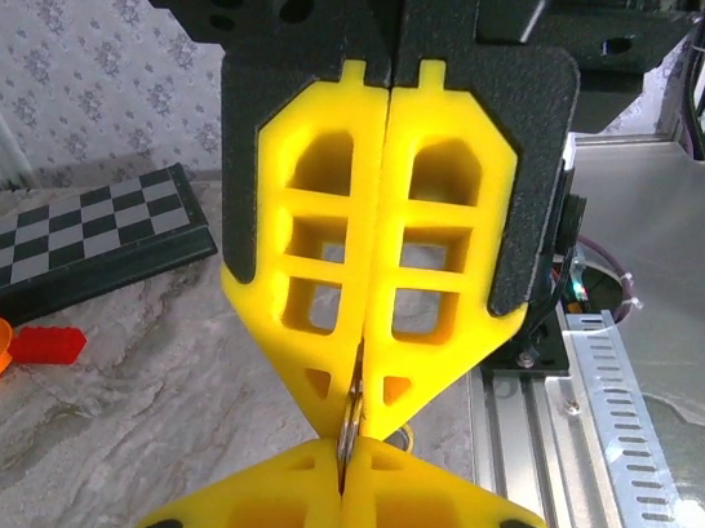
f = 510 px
How wide does the red block measure, in mm?
=> About 34 mm, judging by the image.
Give me the longest visible dimension of the red block. Report lengths in mm.
=> It's about 72 mm long.
Give me the depth of the red block. Report lengths in mm.
=> Close to 494 mm.
